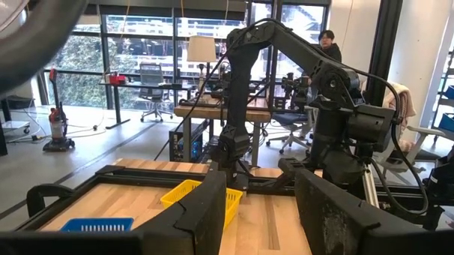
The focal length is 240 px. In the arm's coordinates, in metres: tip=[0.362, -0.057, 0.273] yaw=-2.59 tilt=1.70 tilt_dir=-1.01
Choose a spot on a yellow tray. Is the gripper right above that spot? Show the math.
Yellow tray: pixel (232, 205)
Spot straight below the gripper: below the picture
Gap right in the picture ≈ -0.018 m
Gap up in the picture ≈ 0.370 m
Picture right, in the arm's axes = (cos(yaw), sin(yaw)) = (cos(-2.59), sin(-2.59)) = (-0.852, -0.524)
Picture up, in the arm's axes = (-sin(yaw), cos(yaw)) = (0.524, -0.852)
Move = gap right × picture right + gap up × picture up = -0.018 × (-0.852, -0.524) + 0.370 × (0.524, -0.852) = (0.209, -0.306) m
Target = tip + move = (0.362, -0.057) + (0.209, -0.306) = (0.571, -0.363) m
Distance to move = √(0.209² + (-0.306)²) = 0.371 m
Lined up (within 0.02 m)? 0.371 ≥ 0.02, so no
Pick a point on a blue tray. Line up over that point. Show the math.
Blue tray: pixel (115, 224)
Spot straight below the gripper: below the picture
Gap right in the picture ≈ -0.223 m
Gap up in the picture ≈ 0.279 m
Picture right, in the arm's axes = (cos(yaw), sin(yaw)) = (cos(-2.59), sin(-2.59)) = (-0.852, -0.524)
Picture up, in the arm's axes = (-sin(yaw), cos(yaw)) = (0.524, -0.852)
Move = gap right × picture right + gap up × picture up = -0.223 × (-0.852, -0.524) + 0.279 × (0.524, -0.852) = (0.336, -0.121) m
Target = tip + move = (0.362, -0.057) + (0.336, -0.121) = (0.698, -0.178) m
Distance to move = √(0.336² + (-0.121)²) = 0.357 m
Lined up before the move (within 0.02 m)? 0.357 ≥ 0.02, so no
